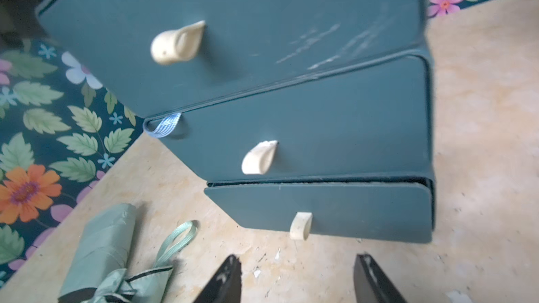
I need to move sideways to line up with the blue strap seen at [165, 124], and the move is 8.2cm left.
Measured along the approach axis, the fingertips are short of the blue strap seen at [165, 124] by 7.4cm.
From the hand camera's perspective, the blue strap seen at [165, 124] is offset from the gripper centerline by 2.8cm up.
